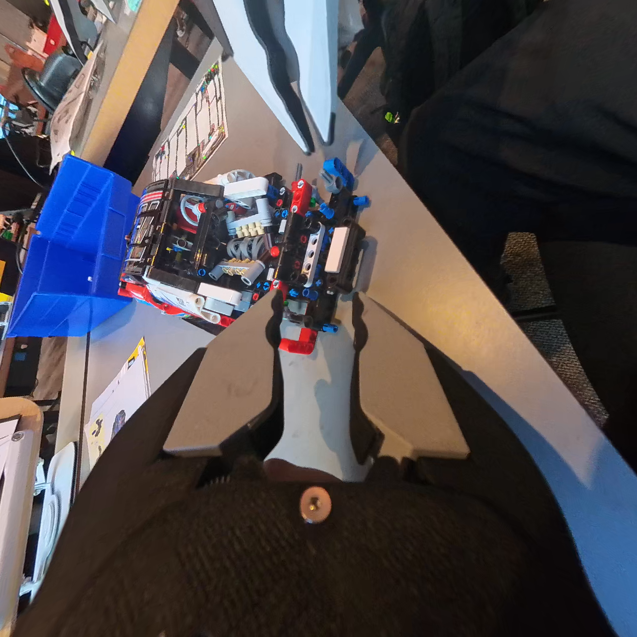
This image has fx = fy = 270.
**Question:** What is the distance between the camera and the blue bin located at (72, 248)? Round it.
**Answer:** 22 in

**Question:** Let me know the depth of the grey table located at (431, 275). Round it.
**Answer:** 5 in

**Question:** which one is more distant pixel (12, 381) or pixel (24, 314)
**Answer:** pixel (12, 381)

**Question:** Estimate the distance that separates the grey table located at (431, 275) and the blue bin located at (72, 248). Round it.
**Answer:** 29 in

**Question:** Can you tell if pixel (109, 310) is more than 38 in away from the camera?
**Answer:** no

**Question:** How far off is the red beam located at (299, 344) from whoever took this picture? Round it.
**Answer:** 6 in

